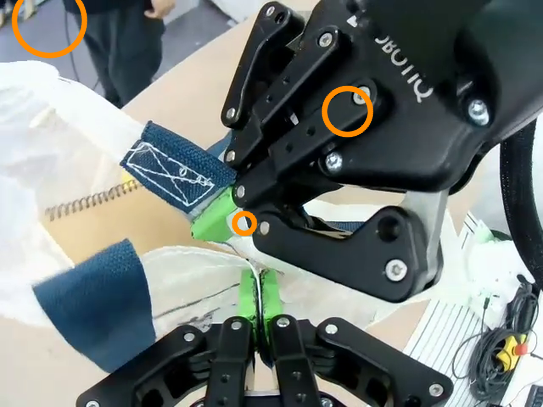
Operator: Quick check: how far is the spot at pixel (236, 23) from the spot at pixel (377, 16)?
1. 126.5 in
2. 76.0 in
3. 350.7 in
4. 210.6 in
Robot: 2.
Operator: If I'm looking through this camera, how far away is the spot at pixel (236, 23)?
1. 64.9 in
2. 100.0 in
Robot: 1.
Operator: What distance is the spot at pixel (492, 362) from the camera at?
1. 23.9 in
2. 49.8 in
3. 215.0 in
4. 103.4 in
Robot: 1.
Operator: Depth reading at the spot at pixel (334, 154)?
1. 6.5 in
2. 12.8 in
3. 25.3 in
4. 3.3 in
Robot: 4.
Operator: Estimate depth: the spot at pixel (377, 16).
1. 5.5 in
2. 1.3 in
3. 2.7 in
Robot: 3.
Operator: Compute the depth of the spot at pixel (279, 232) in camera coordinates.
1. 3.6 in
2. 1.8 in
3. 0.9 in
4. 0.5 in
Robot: 1.
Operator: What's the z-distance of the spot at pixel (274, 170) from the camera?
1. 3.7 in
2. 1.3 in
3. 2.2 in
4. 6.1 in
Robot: 1.
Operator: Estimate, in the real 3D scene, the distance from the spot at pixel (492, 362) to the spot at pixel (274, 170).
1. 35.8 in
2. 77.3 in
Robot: 1.
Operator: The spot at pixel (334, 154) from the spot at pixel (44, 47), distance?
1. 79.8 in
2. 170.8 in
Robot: 1.
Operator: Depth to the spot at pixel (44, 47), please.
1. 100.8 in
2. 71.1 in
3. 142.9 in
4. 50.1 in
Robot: 4.
